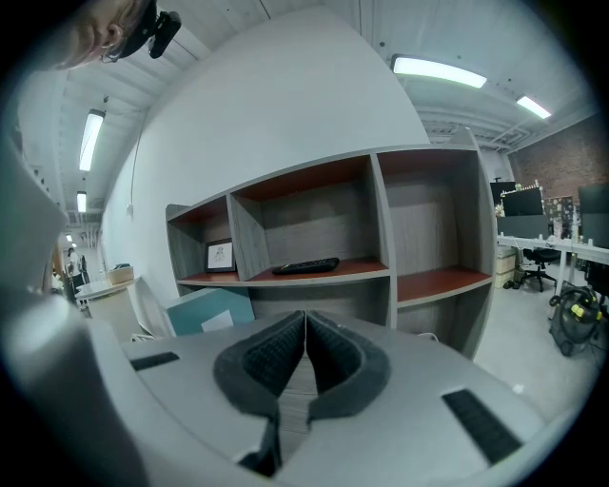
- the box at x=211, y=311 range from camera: 11.7 in
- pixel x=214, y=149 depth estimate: 18.3 in
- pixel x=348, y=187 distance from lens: 13.6 in
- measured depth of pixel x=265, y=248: 16.0 in
